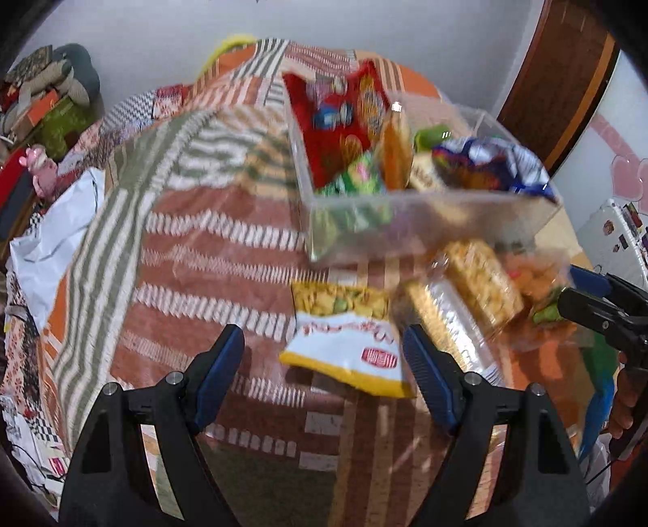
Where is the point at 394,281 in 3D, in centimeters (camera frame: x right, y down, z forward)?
(5.0, 1.4, 17.2)

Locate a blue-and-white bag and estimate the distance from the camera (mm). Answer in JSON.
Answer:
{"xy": [494, 162], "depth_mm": 137}

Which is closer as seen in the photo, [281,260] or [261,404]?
[261,404]

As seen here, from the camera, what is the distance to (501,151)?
0.133 meters

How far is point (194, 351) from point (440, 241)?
0.187 meters

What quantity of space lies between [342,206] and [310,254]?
0.184 ft

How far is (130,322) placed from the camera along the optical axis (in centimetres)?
14.1

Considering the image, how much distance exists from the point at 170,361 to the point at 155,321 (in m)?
0.034

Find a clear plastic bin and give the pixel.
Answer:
(425,221)

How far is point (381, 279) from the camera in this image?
172 mm

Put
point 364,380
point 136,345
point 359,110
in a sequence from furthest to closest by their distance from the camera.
1. point 359,110
2. point 136,345
3. point 364,380

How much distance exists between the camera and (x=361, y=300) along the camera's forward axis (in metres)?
0.146

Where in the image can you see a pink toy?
[41,166]

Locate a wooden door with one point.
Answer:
(559, 80)

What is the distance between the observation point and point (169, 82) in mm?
921

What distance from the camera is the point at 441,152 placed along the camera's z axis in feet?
0.591

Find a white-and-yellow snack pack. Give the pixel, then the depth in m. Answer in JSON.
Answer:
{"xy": [348, 344], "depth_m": 0.111}

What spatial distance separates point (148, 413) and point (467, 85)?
2.282m

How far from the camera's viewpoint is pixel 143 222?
17.7cm

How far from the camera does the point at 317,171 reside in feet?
0.568

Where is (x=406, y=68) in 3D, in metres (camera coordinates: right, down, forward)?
(0.234, -0.552, 0.524)

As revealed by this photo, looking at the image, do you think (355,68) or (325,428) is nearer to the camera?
(325,428)

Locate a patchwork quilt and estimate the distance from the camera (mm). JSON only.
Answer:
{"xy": [210, 259], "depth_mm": 168}
